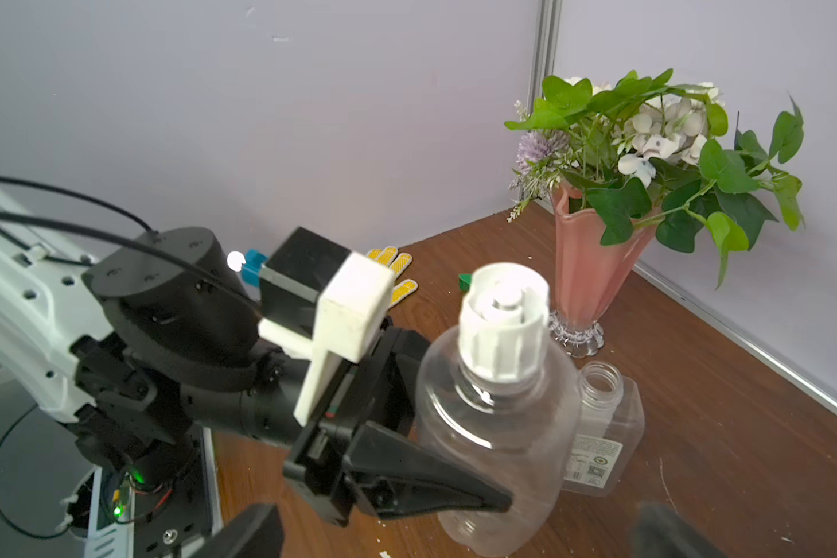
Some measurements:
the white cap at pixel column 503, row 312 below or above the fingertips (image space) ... above
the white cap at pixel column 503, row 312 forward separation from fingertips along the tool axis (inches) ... 2.0
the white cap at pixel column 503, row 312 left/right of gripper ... right
